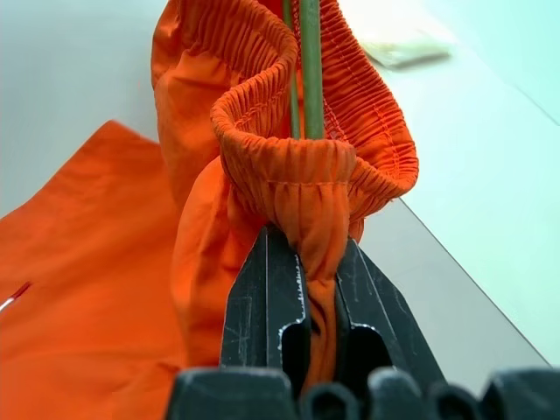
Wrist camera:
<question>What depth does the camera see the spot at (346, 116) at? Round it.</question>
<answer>13cm.</answer>
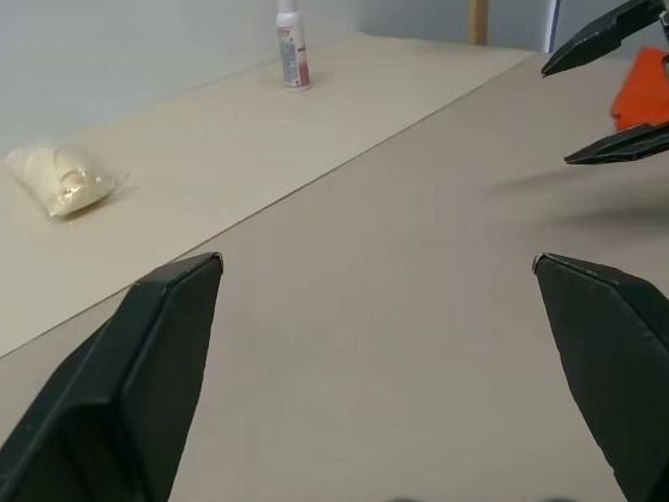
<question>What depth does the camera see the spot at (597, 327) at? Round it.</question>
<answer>8cm.</answer>
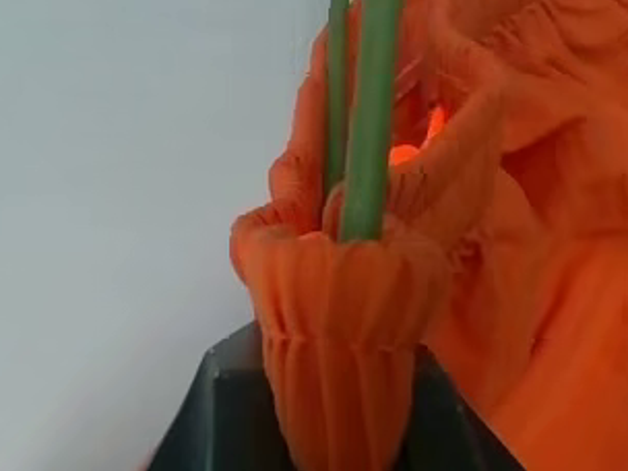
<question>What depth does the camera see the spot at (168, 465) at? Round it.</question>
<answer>6cm.</answer>
